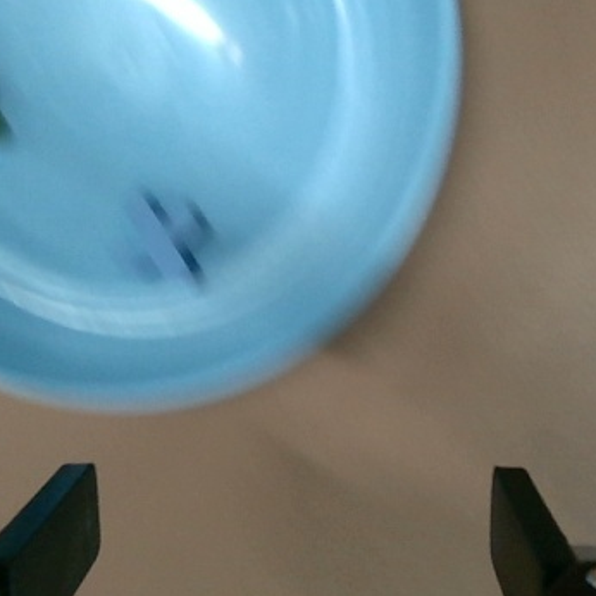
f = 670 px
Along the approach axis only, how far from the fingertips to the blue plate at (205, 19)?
4.6 cm
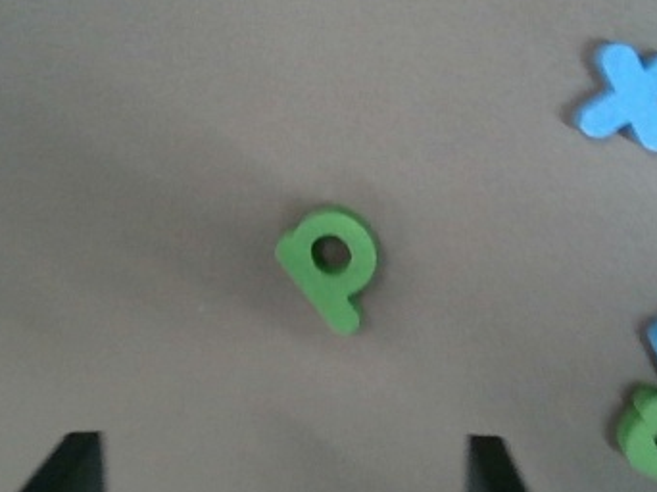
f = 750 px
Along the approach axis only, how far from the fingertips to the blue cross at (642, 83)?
3.1 cm
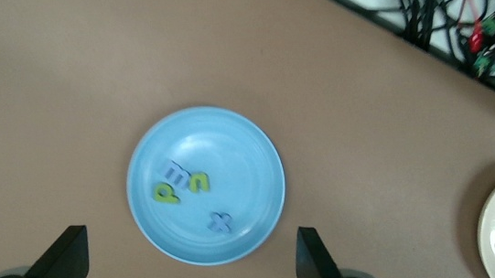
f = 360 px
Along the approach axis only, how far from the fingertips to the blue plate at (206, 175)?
29.9 cm
